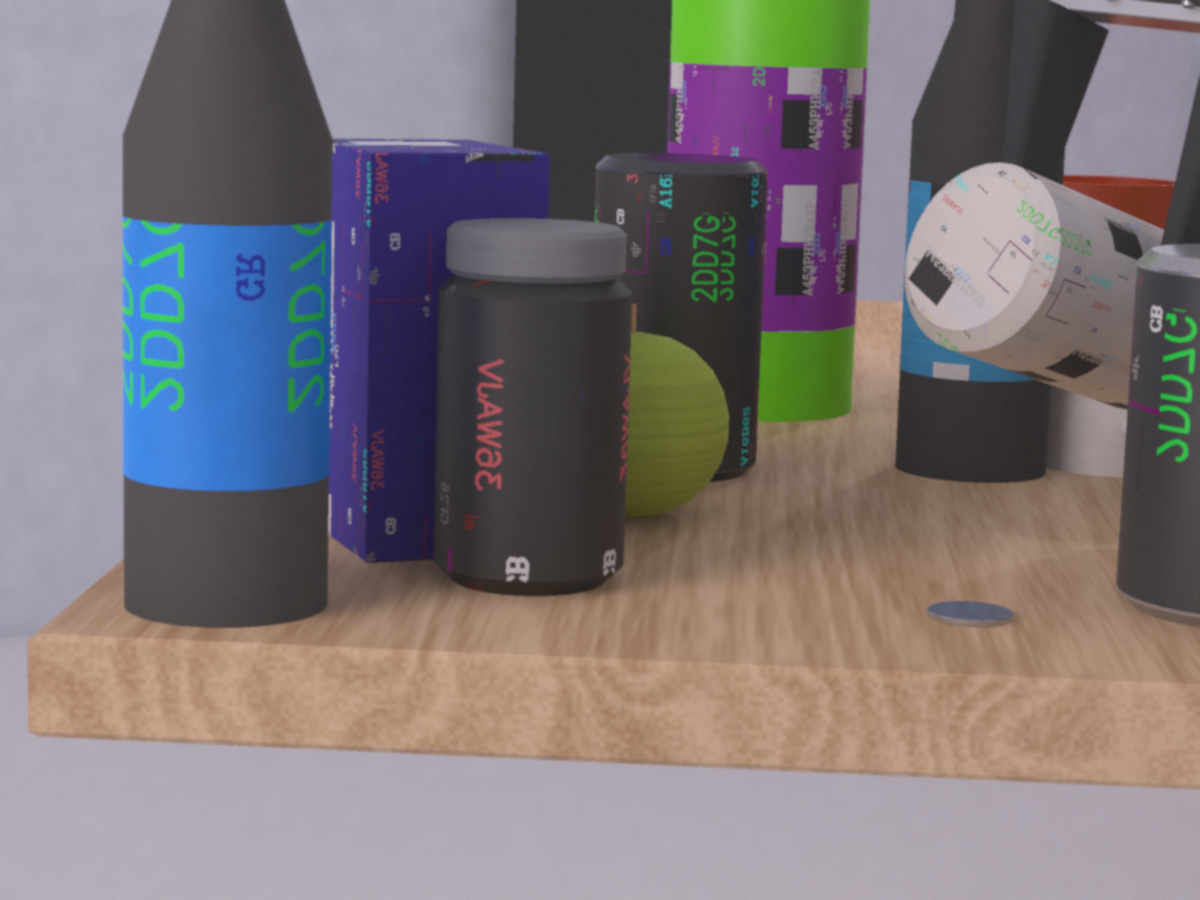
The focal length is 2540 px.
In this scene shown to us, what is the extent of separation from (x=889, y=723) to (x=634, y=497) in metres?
0.199

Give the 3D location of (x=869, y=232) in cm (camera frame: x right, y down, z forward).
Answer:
(45.9, -37.0, 432.1)

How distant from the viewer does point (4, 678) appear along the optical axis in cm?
332.7

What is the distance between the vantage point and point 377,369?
2.639ft

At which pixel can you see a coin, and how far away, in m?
(970, 614), 0.761 m

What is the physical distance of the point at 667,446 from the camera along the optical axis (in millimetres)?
870

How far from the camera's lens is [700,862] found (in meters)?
2.688

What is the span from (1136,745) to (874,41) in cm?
365.9

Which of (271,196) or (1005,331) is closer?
(271,196)

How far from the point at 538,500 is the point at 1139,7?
0.289 m

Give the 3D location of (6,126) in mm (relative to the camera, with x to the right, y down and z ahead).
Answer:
(-799, -435, 3418)

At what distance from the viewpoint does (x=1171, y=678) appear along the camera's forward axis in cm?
70.1

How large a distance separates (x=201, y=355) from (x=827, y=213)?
461 millimetres

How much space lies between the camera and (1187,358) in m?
0.749

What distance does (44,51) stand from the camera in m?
3.432

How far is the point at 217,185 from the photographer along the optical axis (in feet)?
2.310

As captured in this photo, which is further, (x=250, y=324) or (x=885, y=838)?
(x=885, y=838)
